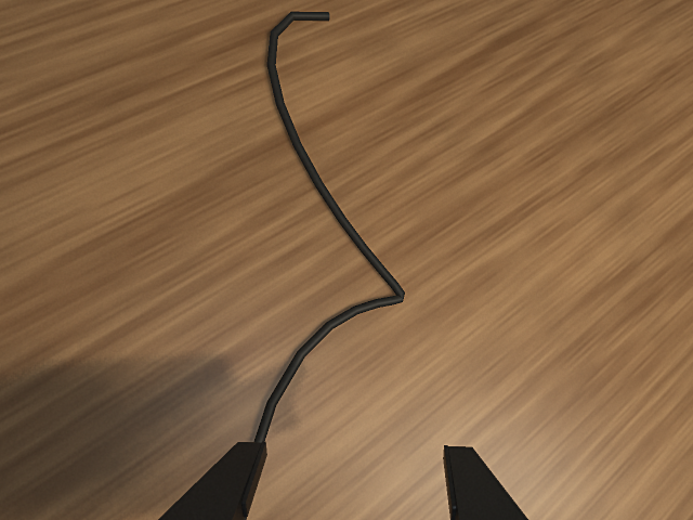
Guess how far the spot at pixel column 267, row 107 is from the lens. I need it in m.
0.265 m

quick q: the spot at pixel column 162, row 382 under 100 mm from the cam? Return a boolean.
False

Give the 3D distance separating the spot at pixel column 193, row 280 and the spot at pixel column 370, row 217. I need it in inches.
3.7 in

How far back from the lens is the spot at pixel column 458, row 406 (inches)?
9.8 in

